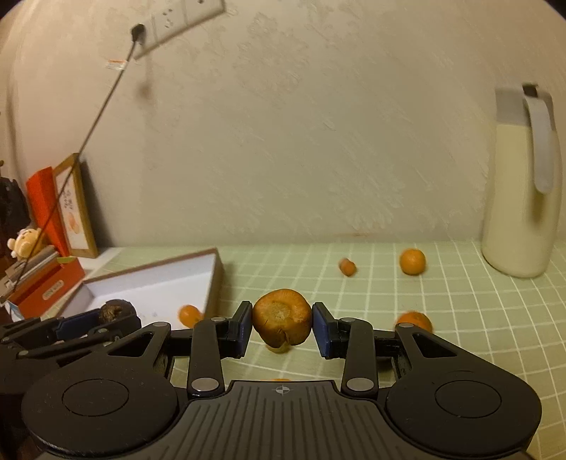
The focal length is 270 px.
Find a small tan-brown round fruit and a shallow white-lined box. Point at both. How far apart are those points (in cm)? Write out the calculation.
Small tan-brown round fruit: pixel (282, 317), depth ≈ 12.8 cm
Shallow white-lined box: pixel (160, 288), depth ≈ 45.0 cm
Offset in the image plane ≈ 23.3 cm
Depth offset = 45.0 - 12.8 = 32.2 cm
Distance = √(offset in the image plane² + depth offset²) = √(23.3² + 32.2²) = 39.7 cm
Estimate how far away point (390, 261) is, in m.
0.395
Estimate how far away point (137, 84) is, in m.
0.468
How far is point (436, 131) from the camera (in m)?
0.349
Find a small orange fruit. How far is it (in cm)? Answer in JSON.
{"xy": [423, 320], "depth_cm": 23.3}
